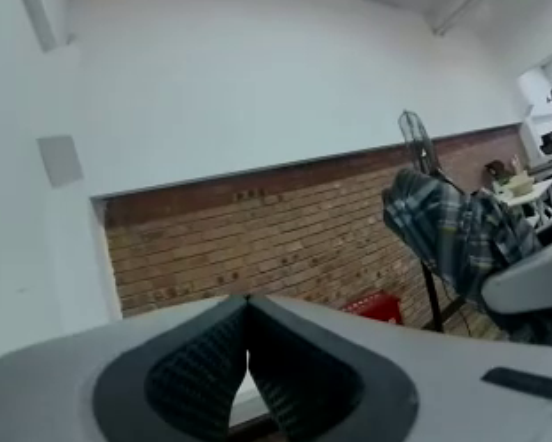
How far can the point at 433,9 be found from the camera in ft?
9.181

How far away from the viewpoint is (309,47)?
176.1cm

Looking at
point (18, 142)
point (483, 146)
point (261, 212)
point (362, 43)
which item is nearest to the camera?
point (18, 142)

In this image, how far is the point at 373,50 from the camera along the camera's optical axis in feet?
6.876

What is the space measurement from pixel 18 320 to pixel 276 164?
4.276ft

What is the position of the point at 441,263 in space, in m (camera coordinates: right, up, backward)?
(0.118, -0.034, -0.182)

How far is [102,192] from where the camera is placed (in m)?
1.066

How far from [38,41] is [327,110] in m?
1.717

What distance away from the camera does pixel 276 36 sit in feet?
5.407

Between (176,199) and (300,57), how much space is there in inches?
52.43

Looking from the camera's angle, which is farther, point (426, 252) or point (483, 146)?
point (483, 146)

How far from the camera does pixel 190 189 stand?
139.8 centimetres

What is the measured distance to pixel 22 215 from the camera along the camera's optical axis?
65.3cm

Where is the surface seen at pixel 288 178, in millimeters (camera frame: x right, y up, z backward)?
(80, 262, -1652)

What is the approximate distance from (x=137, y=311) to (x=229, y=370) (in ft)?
4.382

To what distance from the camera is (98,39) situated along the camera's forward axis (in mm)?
1115

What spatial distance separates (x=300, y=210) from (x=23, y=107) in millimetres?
1494

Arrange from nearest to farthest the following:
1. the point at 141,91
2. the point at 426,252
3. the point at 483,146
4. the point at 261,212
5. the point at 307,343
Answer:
the point at 307,343, the point at 426,252, the point at 141,91, the point at 261,212, the point at 483,146

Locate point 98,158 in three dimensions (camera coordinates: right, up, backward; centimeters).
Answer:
(-83.4, 26.8, -107.1)

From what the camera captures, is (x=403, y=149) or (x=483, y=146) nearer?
(x=403, y=149)

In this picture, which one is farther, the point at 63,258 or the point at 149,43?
the point at 149,43

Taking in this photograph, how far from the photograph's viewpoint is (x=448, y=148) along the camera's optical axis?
2.481 meters

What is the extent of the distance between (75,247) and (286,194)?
115.9cm
